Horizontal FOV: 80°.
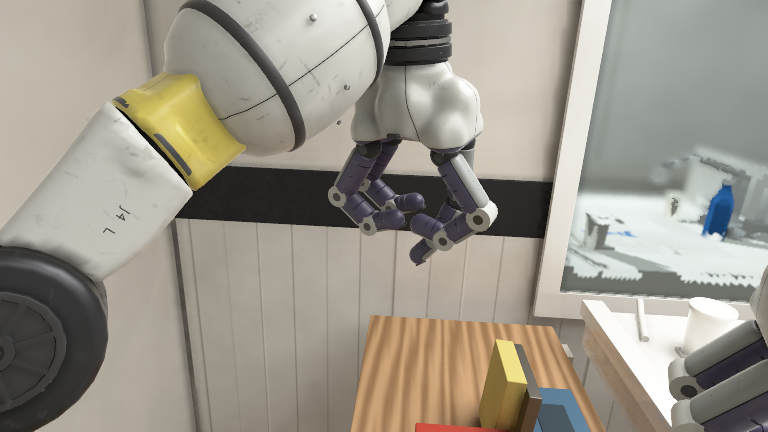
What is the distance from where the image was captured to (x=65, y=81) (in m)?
0.90

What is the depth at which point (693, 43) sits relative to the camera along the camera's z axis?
1.05 metres

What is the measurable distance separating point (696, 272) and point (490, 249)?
1.797 feet

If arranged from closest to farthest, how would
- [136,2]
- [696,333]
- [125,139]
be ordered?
[125,139] < [696,333] < [136,2]

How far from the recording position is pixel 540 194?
1227 millimetres

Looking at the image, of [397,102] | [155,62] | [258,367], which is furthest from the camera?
[258,367]

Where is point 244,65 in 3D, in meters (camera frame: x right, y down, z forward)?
(-0.099, -0.107, 0.326)

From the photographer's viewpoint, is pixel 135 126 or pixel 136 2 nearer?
pixel 135 126

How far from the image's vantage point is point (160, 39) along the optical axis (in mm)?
1170

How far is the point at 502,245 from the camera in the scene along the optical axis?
1.28 m

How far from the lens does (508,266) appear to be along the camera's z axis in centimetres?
130.2

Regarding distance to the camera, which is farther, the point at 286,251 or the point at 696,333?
the point at 286,251

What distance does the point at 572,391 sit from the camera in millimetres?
1004

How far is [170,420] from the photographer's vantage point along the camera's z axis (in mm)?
1398

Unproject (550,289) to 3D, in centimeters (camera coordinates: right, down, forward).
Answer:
(46.1, 20.3, 126.6)

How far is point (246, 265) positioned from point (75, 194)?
108.7 cm

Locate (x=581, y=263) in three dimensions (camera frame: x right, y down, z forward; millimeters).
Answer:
(538, 129, 1245)

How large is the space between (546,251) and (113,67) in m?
1.16

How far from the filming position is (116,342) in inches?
43.70

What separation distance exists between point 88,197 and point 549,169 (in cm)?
111.6

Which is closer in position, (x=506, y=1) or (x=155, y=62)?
(x=506, y=1)

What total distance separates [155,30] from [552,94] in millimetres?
1020

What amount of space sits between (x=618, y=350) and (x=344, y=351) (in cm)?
79.4
